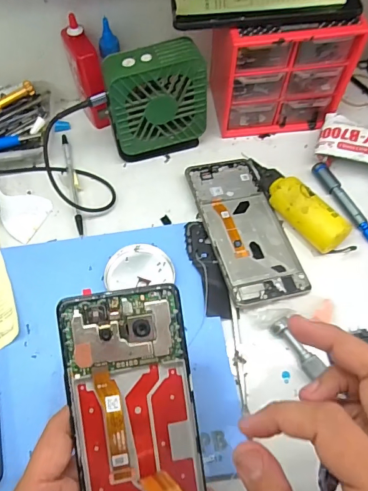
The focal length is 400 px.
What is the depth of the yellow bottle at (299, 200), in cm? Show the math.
Edges: (250, 158), (340, 244)
Actual span: about 12.2 cm
Span in the image = sqrt((340 - 250)^2 + (244 - 158)^2) = 124 px
Distance = focal length * actual span / span in the image = 400 * 12.2 / 124 = 39.4 cm
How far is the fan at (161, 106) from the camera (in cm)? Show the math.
Edges: (146, 46), (173, 152)
Actual span: about 11.4 cm
Span in the image = sqrt((173 - 146)^2 + (152 - 46)^2) = 109 px
Distance = focal length * actual span / span in the image = 400 * 11.4 / 109 = 41.8 cm
